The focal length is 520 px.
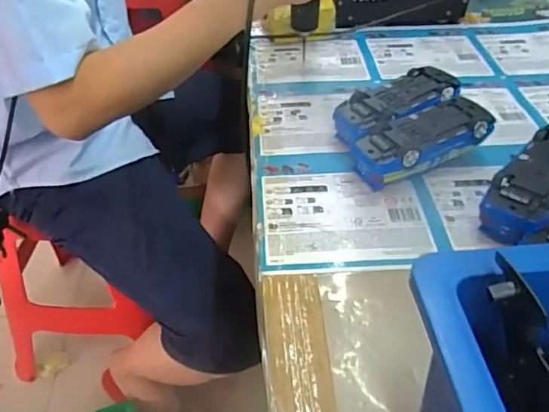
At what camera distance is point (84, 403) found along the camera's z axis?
1.119 m

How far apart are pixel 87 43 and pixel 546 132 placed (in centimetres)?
45.1

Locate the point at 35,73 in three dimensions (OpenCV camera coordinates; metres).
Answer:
(-0.233, -0.129, 0.504)

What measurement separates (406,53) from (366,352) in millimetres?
444

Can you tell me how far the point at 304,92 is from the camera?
601mm

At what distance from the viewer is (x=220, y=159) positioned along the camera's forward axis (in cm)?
110.5

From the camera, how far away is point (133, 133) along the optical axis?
83.0cm

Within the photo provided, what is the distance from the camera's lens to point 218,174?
1.111 meters

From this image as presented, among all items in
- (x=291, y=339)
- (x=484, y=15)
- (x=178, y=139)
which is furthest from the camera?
(x=178, y=139)

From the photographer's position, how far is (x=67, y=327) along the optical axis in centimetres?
98.9

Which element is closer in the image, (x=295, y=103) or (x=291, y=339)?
(x=291, y=339)

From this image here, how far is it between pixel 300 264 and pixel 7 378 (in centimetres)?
100.7

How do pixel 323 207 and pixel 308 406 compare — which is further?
pixel 323 207

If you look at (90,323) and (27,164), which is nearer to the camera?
(27,164)

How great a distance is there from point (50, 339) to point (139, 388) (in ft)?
0.809

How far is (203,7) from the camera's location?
54.2 cm

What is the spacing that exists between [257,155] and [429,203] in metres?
0.166

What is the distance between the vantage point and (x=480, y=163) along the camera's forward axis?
50.5cm

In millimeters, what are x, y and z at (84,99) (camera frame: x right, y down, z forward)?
(-199, -111, 541)

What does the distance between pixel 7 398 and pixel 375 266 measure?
40.95 inches

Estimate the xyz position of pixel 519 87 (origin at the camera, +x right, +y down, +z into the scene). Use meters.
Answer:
(0.276, -0.134, 0.598)

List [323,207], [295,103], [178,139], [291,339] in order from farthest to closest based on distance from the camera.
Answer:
[178,139] > [295,103] > [323,207] > [291,339]

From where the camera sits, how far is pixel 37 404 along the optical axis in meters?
1.119
